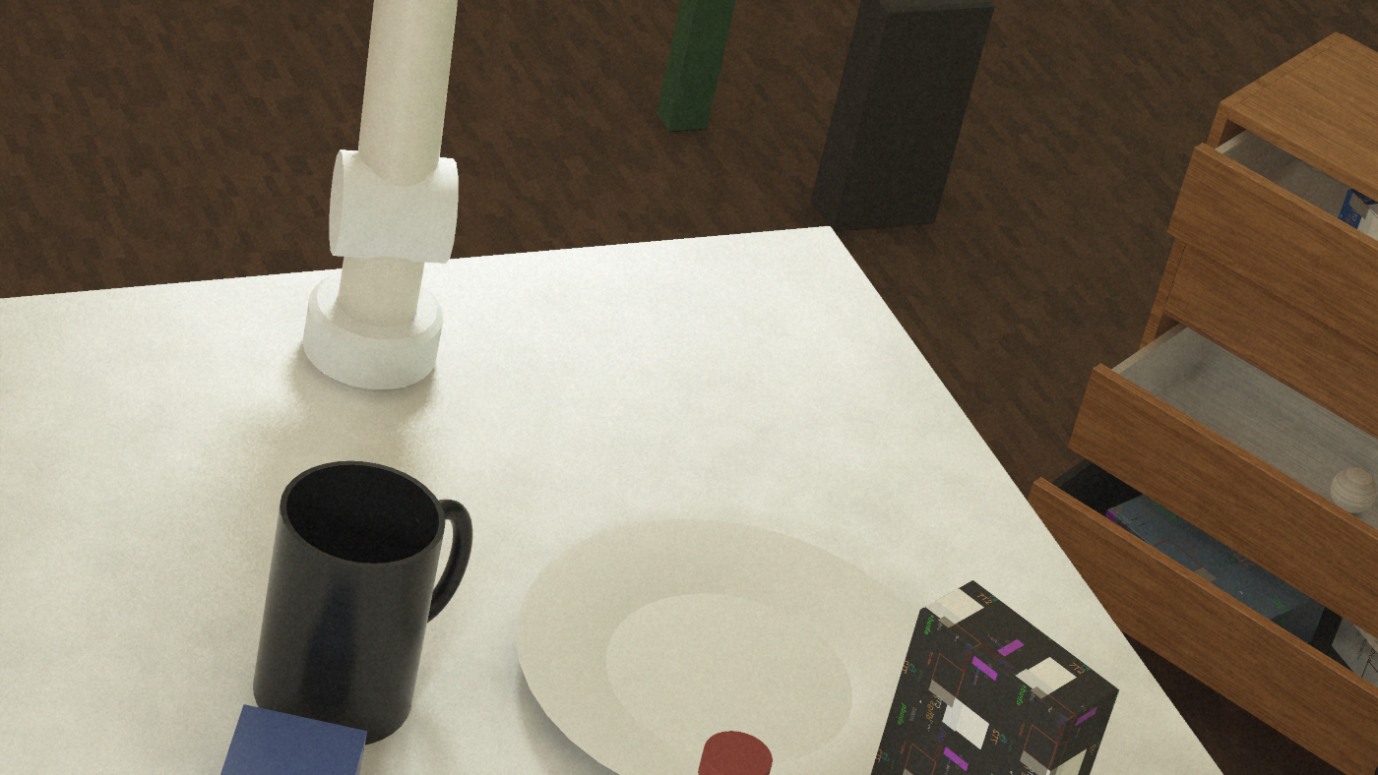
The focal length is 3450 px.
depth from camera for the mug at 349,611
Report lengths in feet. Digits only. 5.3
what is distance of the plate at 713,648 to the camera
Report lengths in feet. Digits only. 5.8
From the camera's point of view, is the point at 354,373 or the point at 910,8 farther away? point at 910,8
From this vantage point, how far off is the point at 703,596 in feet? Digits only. 5.9
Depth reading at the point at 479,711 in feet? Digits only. 5.6
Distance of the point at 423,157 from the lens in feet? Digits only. 6.0
